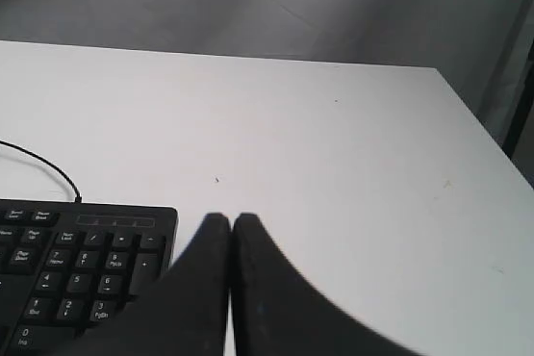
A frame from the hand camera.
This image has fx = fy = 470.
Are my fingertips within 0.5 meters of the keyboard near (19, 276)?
yes
